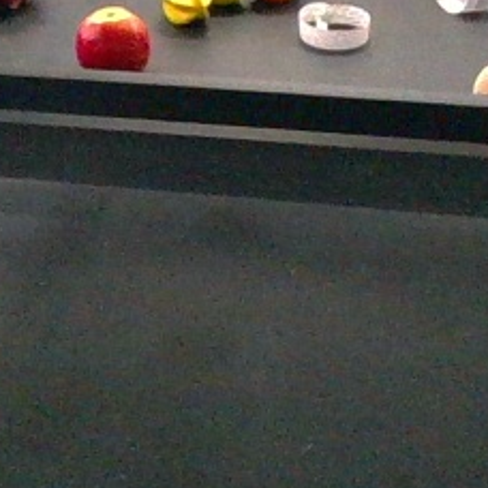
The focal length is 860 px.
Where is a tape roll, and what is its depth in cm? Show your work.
Position in the image: (328, 26)
Endpoints: (300, 26), (369, 26)
Size in pixels = 369 − 300 = 69 px
Physical size ≈ 9.1 cm
Distance from the camera = focal length × physical size ÷ size in pixels = 860 × 9.1 ÷ 69 = 113.4 cm
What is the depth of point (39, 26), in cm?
119.8
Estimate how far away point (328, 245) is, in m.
0.774
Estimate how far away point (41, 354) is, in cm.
66.9
